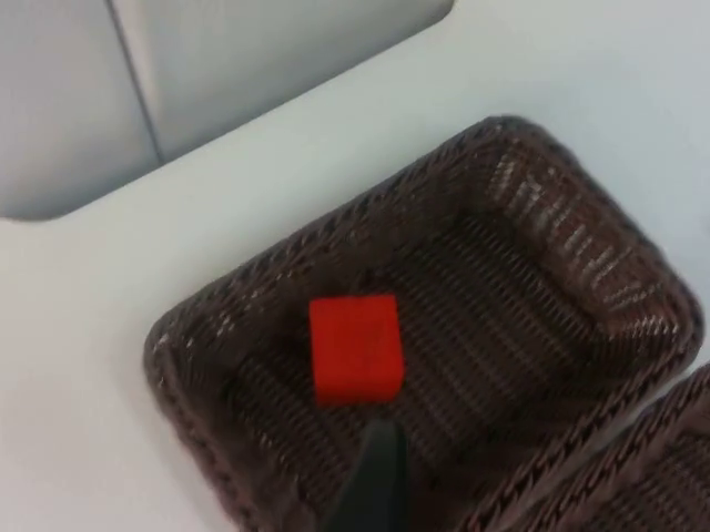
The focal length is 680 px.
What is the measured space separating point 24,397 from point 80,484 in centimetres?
6.3

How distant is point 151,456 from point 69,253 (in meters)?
0.141

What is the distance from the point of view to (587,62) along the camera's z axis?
0.542 metres

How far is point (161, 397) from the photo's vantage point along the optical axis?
35.1 centimetres

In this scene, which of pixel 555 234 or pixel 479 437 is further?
pixel 555 234

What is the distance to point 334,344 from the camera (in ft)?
1.215

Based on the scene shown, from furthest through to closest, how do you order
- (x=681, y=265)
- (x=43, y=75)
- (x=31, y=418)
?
(x=681, y=265) > (x=31, y=418) > (x=43, y=75)

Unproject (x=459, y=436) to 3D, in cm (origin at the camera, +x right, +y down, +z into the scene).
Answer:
(6.1, 9.6, 41.4)

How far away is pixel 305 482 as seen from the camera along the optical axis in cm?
39.5

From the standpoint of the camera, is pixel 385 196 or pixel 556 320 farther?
pixel 556 320

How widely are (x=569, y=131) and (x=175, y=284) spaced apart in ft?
1.019

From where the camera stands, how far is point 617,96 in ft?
1.753

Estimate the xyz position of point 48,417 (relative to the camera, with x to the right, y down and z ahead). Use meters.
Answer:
(-0.185, 0.082, 0.408)

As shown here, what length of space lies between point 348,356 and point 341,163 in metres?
0.170

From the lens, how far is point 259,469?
1.217 feet

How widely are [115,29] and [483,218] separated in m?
0.255

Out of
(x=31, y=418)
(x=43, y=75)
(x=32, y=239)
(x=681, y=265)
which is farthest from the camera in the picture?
(x=681, y=265)

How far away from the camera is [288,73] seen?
0.531m

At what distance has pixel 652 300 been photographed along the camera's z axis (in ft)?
1.370

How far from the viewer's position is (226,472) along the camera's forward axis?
34.0 cm

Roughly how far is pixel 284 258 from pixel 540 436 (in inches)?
6.88

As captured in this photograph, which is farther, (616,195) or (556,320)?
(616,195)

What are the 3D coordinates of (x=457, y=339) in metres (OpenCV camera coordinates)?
(0.063, 0.039, 0.435)
